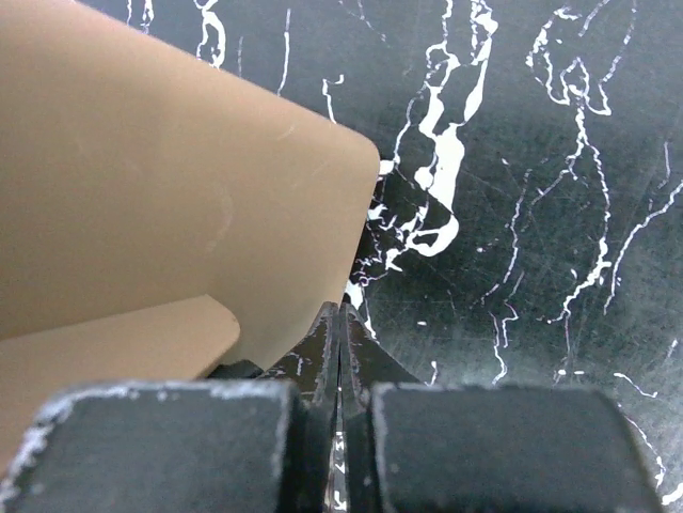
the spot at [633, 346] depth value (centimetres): 13.9
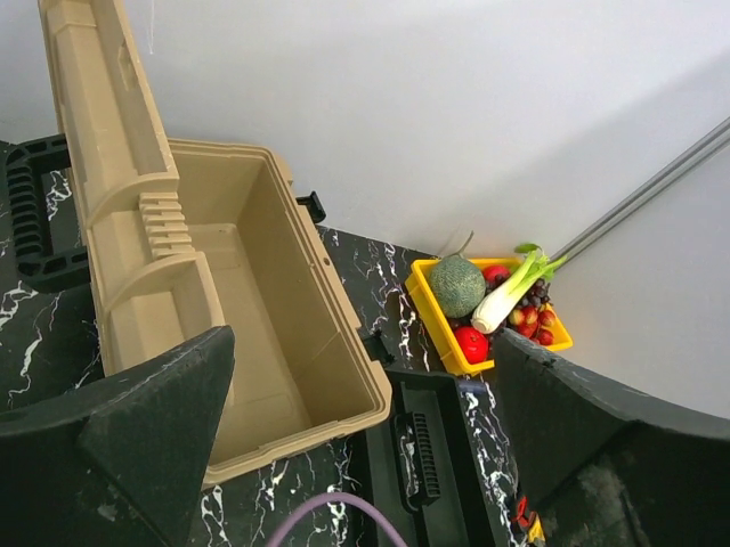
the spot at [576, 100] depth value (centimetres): 75.5
